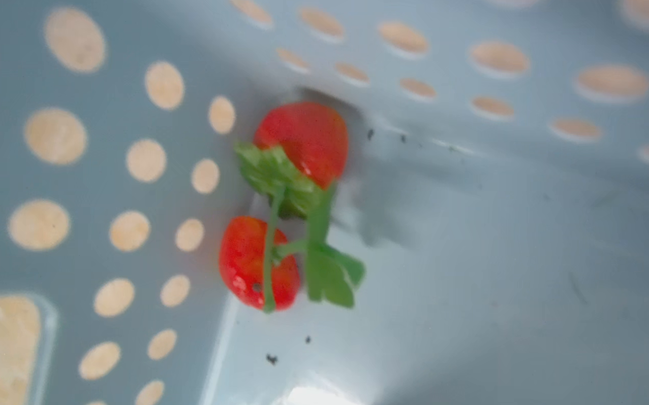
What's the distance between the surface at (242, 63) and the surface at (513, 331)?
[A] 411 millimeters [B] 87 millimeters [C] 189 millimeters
B
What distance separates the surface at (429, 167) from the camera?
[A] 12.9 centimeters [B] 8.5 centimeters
B
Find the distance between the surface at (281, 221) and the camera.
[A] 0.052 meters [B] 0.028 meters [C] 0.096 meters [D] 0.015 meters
C
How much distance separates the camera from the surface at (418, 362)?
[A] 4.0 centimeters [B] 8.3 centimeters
B
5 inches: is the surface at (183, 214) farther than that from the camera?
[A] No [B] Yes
A
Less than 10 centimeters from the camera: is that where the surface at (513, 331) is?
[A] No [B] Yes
B
